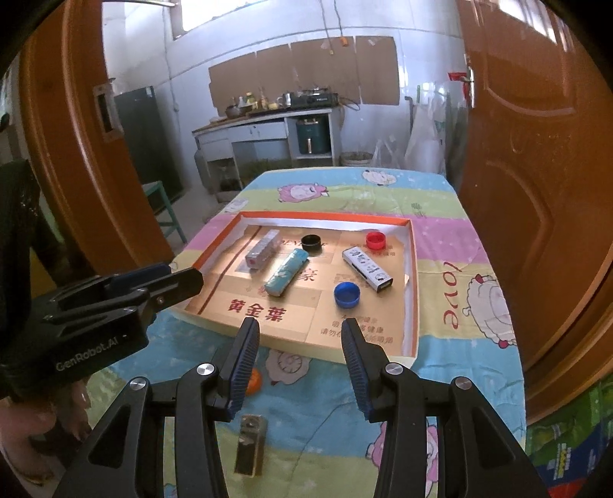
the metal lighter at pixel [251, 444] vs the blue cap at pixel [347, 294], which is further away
The blue cap

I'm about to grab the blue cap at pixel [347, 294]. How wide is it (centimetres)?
3.1 cm

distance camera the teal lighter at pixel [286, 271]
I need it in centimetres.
30.7 cm

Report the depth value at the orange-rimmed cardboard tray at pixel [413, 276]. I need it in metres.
0.262 m

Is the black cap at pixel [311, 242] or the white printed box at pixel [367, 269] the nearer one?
The white printed box

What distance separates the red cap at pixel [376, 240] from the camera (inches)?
13.6 in

